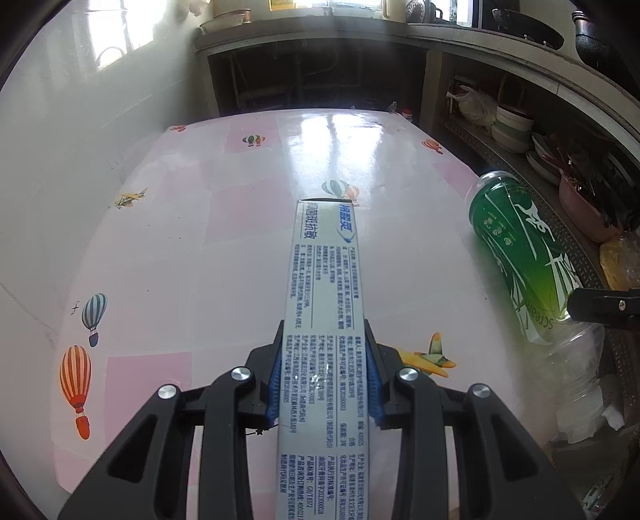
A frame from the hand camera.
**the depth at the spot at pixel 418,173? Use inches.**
10.4 in

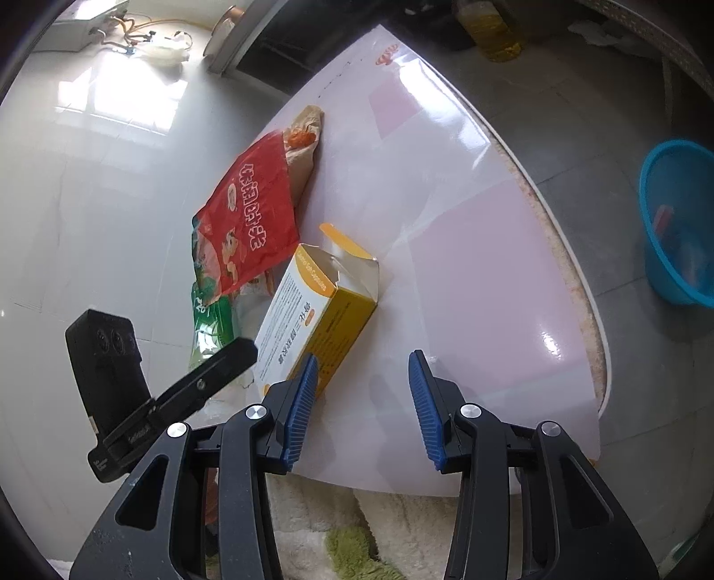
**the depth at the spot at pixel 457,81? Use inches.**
27.3 in

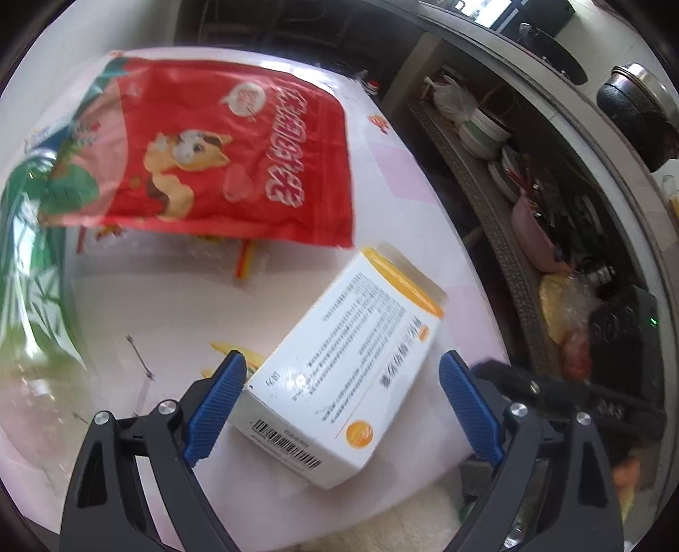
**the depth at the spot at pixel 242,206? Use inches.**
4.8 in

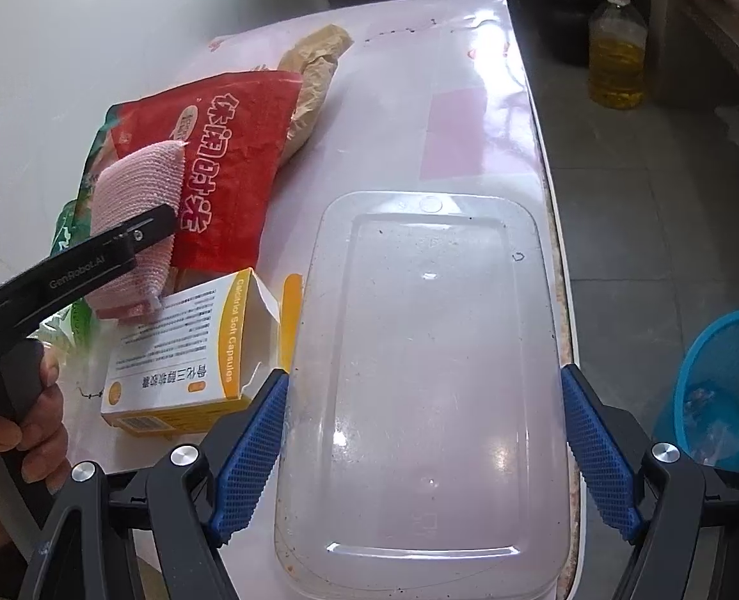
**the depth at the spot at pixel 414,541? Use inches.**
3.5 in

